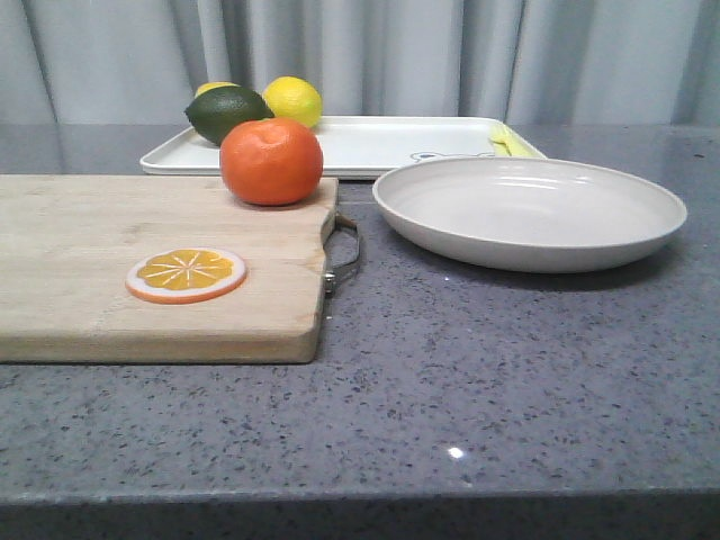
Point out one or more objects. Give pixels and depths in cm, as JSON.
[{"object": "grey curtain", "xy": [524, 61], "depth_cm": 73.3}]
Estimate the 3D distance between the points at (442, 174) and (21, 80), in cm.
59.9
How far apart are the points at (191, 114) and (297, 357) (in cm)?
43.9
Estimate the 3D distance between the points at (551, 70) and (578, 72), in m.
0.068
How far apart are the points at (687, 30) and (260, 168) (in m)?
0.667
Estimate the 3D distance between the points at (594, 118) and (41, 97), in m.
0.767
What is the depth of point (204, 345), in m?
0.232
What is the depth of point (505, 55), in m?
0.728
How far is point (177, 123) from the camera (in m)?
0.752
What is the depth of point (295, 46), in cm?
79.1
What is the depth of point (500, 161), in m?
0.458
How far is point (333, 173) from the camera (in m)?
0.485
